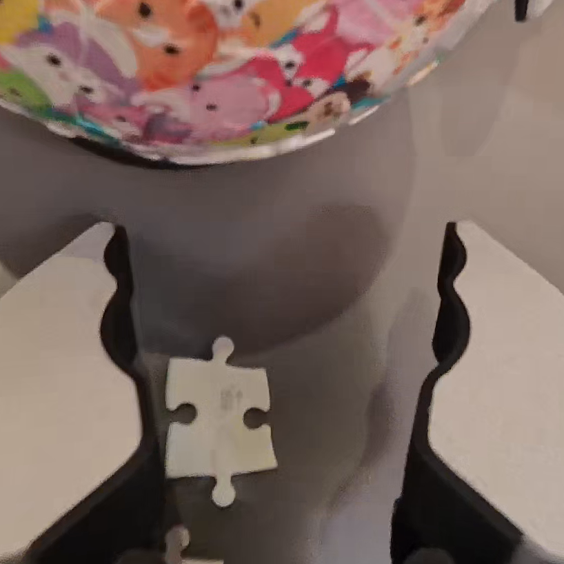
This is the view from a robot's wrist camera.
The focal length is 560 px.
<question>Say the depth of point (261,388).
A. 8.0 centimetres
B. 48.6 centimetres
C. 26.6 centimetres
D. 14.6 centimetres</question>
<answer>D</answer>
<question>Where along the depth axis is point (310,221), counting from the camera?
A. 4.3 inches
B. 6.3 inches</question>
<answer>B</answer>
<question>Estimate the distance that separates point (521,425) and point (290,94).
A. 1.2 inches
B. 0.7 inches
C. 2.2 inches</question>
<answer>C</answer>
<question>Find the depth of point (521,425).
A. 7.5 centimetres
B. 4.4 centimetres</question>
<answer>A</answer>
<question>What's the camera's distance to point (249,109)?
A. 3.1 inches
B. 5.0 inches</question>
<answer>A</answer>
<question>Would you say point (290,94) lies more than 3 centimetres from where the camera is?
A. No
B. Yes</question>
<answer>B</answer>
